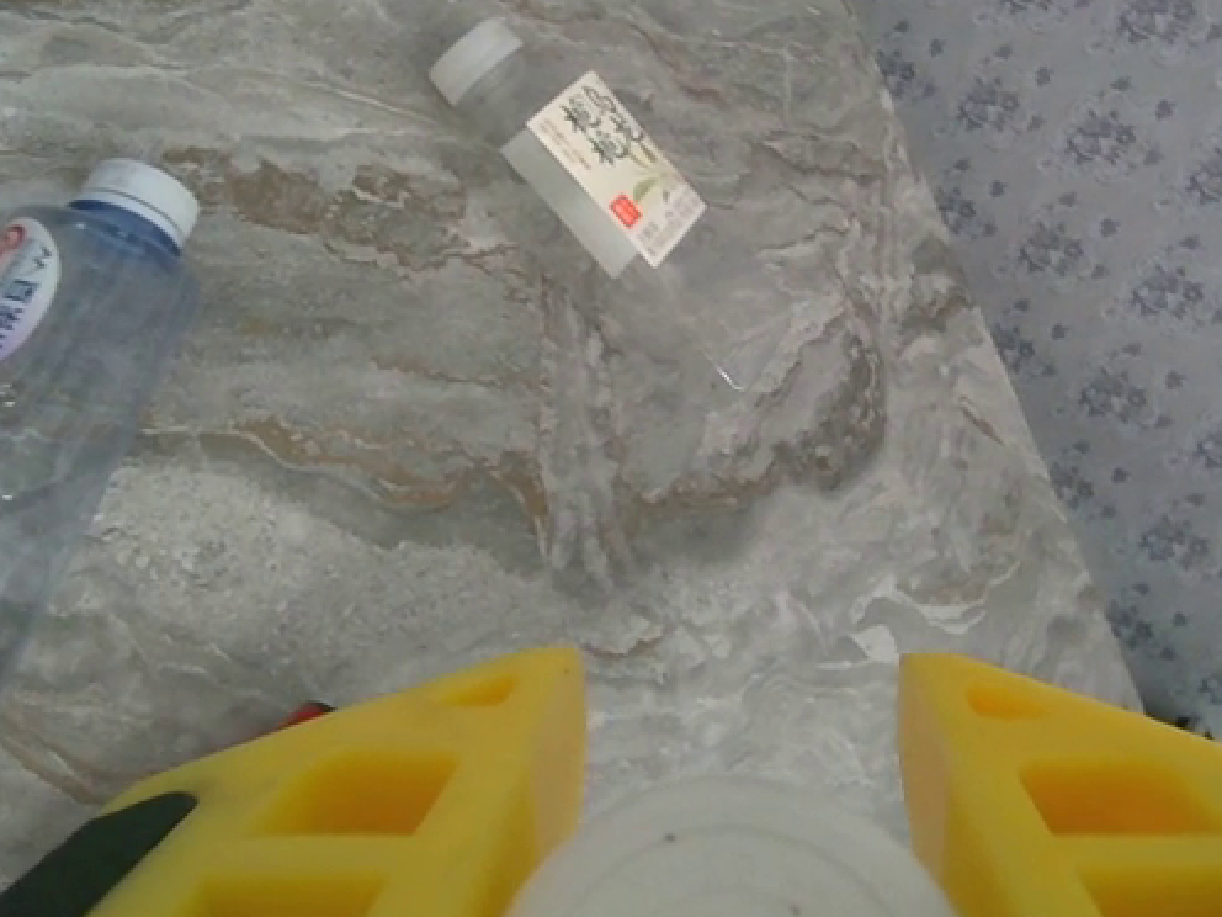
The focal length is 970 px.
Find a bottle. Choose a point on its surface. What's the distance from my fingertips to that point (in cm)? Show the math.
Where the fingertips would meet: pixel (737, 703), depth: about 9.3 cm
Bottle: pixel (688, 282), depth: about 49.8 cm
Ahead = object depth - fingertip depth = 49.8 - 9.3 = 40.5 cm
Right of the fingertips: about -1.9 cm
Down from the fingertips: about -6.4 cm
Distance = sqrt(ahead^2 + right^2 + down^2) = sqrt(40.5^2 + (-1.9)^2 + (-6.4)^2) = 41.0 cm
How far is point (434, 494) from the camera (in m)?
0.37
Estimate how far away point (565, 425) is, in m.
0.42
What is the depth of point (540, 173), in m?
0.44
